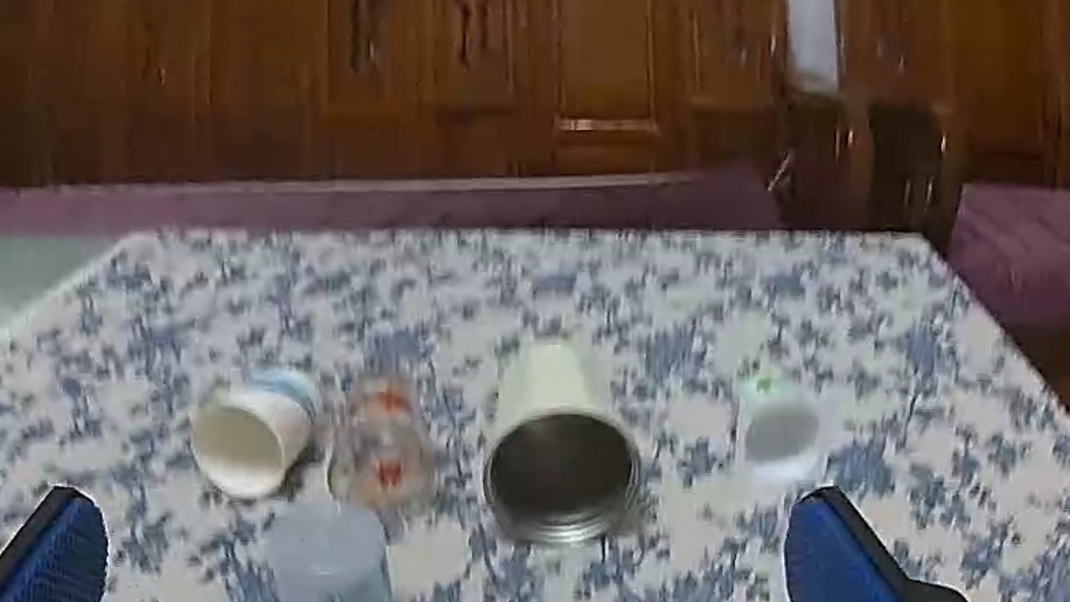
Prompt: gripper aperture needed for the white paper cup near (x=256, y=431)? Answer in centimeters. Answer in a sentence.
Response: It's about 6.9 cm across.

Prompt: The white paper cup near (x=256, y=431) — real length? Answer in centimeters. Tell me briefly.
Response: Around 9.9 cm long.

